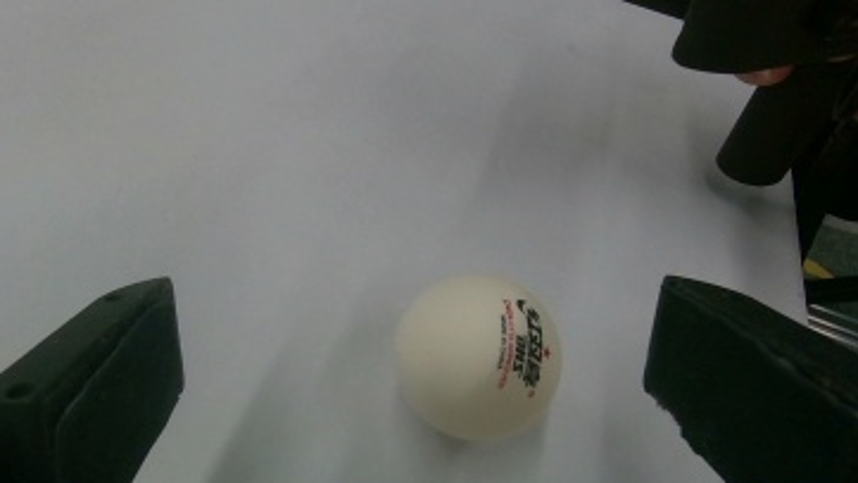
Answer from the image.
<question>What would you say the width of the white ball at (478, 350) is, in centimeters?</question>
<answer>3.6 centimeters</answer>
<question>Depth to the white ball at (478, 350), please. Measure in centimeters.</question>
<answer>11.0 centimeters</answer>
